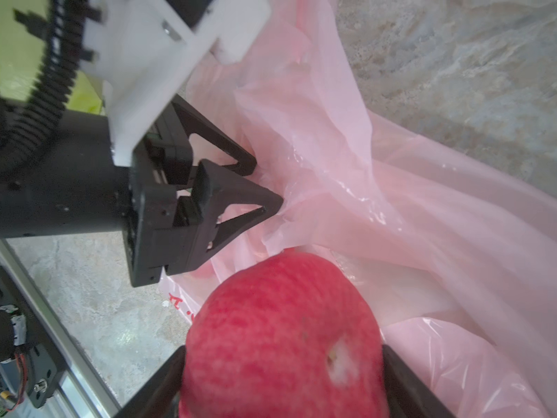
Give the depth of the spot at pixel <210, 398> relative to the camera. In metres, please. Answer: 0.063
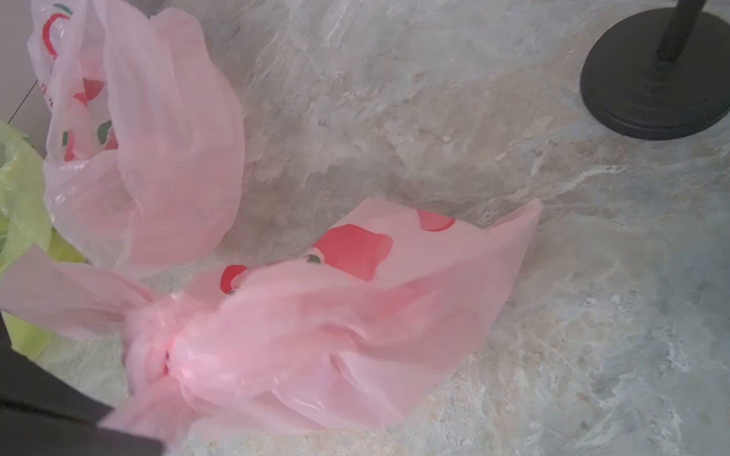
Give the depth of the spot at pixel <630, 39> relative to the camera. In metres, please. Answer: 0.346
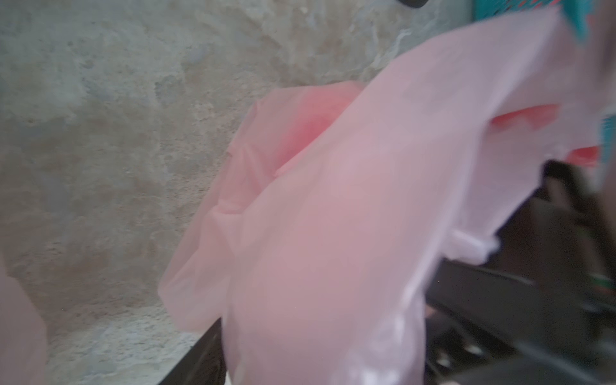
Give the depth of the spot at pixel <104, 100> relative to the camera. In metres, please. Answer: 0.122
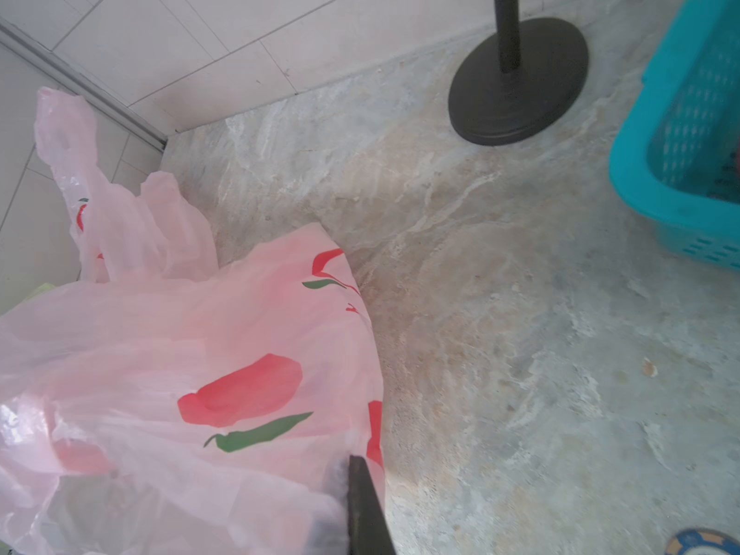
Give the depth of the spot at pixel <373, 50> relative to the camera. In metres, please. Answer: 0.405
